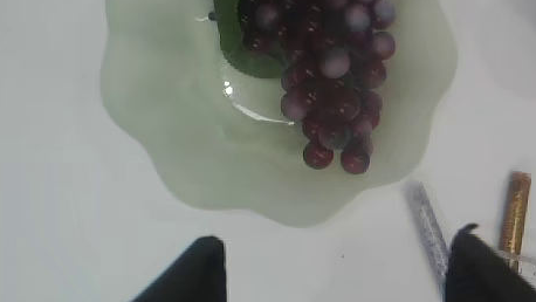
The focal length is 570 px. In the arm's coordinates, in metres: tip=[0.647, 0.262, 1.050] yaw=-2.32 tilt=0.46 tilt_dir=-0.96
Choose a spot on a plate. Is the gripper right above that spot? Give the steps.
Plate: pixel (162, 134)
Where the gripper would land: (290, 209)
Gap right in the picture ≈ -0.079 m
Gap up in the picture ≈ 0.045 m
Picture right, in the arm's axes = (cos(yaw), sin(yaw)) = (cos(-2.32), sin(-2.32)) = (-0.681, -0.732)
Picture up, in the arm's axes = (-sin(yaw), cos(yaw)) = (0.732, -0.681)
Move = gap right × picture right + gap up × picture up = -0.079 × (-0.681, -0.732) + 0.045 × (0.732, -0.681) = (0.087, 0.027) m
Goal = tip + move = (0.647, 0.262) + (0.087, 0.027) = (0.734, 0.289) m
Length of the move = √(0.087² + 0.027²) = 0.091 m
Lined up (within 0.02 m)? 0.091 ≥ 0.02, so no
